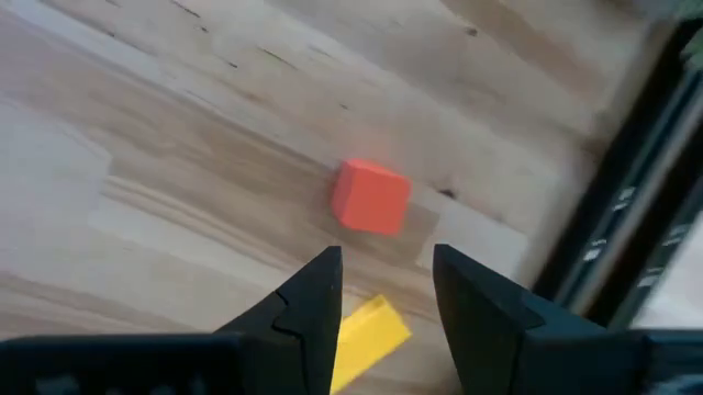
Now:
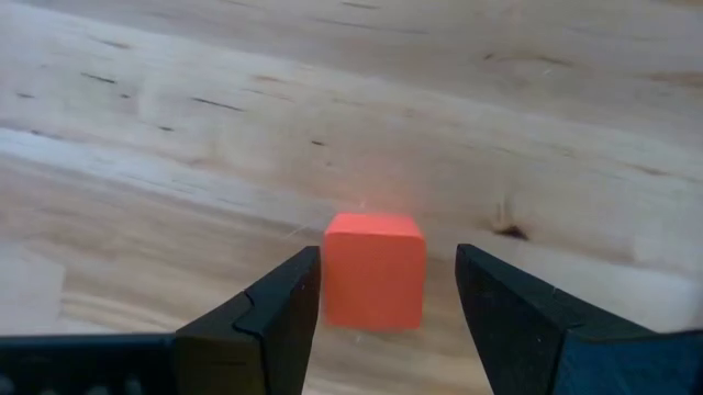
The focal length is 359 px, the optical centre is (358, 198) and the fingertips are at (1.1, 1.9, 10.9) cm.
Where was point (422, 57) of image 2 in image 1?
[422, 66]
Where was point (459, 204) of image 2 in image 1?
[421, 168]
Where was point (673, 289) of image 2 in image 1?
[518, 241]
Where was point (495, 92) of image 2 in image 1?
[459, 102]
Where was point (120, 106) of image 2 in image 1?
[197, 37]
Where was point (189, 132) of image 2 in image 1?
[250, 72]
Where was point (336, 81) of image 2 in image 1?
[366, 66]
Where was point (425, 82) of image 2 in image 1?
[421, 83]
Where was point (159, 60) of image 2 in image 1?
[240, 11]
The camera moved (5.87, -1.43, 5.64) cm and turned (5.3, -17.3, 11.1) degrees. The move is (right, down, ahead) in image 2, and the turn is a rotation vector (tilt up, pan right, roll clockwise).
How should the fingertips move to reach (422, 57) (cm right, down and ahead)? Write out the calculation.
Match in image 1: (422, 66)
Lens distortion: small
Corrected for the turn = (422, 66) rotated by (-5.3, 17.3, -11.1) degrees = (513, 71)
Disparity in x = 513 - 422 = 91 px
Pixels from centre = 513 - 358 = 155 px
Depth = (focal length · move right - pixels from centre · move ahead) / disparity = (359 · 5.87 - 155 · 5.64) / 91 = (2107.33 - 874.2) / 91 = 1233.13 / 91 = 13.6 cm
Right of the camera = (x - centre x) · depth / focal length = (422 - 358) · 13.6 / 359 = 2.4 cm
Down from the camera = (y - centre y) · depth / focal length = (57 - 198) · 13.6 / 359 = -5.3 cm
Offset = (right, down, depth) - fingertips = (2.4, -5.3, 13.6) - (1.1, 1.9, 10.9) = (1.3, -7.2, 2.7) cm
Is that point where the fingertips would close? no
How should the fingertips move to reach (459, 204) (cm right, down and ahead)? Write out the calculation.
Match in image 1: (421, 168)
Lens distortion: small
Corrected for the turn = (421, 168) rotated by (-5.3, 17.3, -11.1) degrees = (537, 176)
Disparity in x = 537 - 459 = 78 px
Pixels from centre = 537 - 358 = 179 px
Depth = (focal length · move right - pixels from centre · move ahead) / disparity = (359 · 5.87 - 179 · 5.64) / 78 = (2107.33 - 1009.56) / 78 = 1097.77 / 78 = 14.1 cm
Right of the camera = (x - centre x) · depth / focal length = (459 - 358) · 14.1 / 359 = 4.0 cm
Down from the camera = (y - centre y) · depth / focal length = (204 - 198) · 14.1 / 359 = 0.2 cm
Offset = (right, down, depth) - fingertips = (4.0, 0.2, 14.1) - (1.1, 1.9, 10.9) = (2.9, -1.7, 3.2) cm
Is that point where the fingertips would close? no
